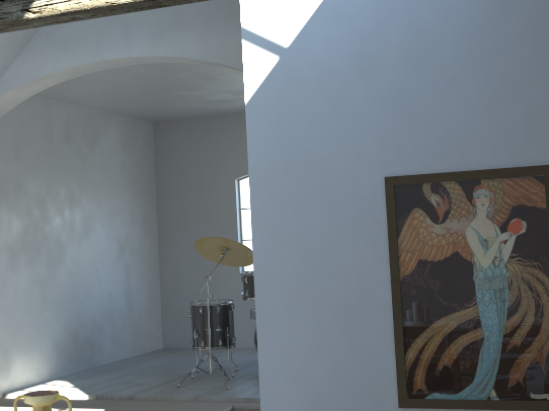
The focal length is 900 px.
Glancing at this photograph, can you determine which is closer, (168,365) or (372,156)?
(372,156)

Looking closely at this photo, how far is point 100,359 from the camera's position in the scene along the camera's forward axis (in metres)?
10.1

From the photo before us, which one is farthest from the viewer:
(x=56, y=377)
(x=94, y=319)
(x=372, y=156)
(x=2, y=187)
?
(x=94, y=319)

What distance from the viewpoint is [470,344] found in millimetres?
4008

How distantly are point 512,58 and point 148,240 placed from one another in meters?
7.98

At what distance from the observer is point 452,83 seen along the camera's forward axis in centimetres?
406

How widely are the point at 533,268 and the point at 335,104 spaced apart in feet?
3.80

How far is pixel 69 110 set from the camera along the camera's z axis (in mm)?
9829

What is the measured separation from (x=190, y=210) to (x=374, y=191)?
24.7ft

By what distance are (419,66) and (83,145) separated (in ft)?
21.6

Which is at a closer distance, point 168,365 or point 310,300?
point 310,300

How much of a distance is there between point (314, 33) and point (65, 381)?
19.4 ft

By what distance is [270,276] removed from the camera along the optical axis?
433 centimetres

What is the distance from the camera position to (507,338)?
396 centimetres

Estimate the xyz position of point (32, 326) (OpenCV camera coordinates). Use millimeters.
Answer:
(-2421, 1212, 8959)

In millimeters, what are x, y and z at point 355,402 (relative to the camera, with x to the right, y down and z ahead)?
(370, 906, 4180)

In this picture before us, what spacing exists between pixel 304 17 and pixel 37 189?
5.56 m

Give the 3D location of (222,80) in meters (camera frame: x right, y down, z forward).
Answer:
(-0.52, -1.25, 8.96)

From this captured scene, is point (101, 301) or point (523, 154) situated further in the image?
point (101, 301)

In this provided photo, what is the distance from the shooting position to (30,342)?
8.91m

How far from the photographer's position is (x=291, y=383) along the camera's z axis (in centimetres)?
428

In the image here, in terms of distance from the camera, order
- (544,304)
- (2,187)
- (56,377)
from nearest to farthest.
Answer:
(544,304), (2,187), (56,377)

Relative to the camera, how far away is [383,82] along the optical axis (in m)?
4.17
